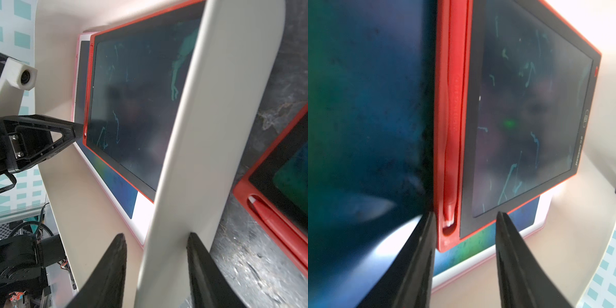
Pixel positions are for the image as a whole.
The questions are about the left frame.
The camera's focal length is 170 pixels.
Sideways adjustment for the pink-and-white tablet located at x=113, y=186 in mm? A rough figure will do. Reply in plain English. Roughly 60 mm to the left for the pink-and-white tablet located at x=113, y=186.
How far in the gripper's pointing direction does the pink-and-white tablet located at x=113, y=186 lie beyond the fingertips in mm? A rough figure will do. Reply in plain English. Something like 123 mm.
